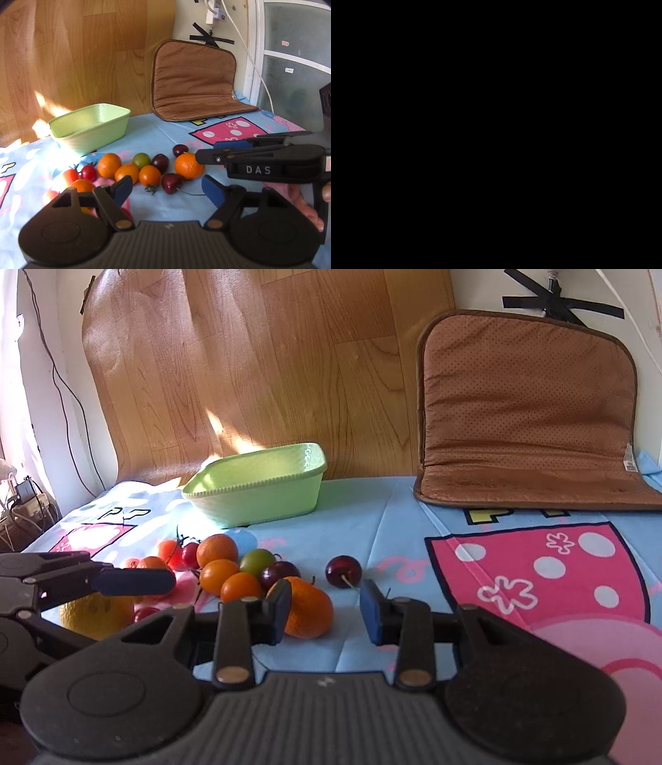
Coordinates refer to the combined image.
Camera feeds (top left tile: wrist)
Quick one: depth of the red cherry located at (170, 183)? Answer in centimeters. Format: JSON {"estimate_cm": 18.5}
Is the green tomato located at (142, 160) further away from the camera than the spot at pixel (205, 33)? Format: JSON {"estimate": false}
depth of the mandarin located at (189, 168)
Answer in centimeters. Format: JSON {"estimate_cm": 19.3}
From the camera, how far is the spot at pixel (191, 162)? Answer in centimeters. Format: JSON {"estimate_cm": 19.5}
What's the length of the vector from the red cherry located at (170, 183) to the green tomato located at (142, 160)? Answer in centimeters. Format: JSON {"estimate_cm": 5.7}
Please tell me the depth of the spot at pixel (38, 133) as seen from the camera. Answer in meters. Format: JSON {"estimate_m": 0.336}
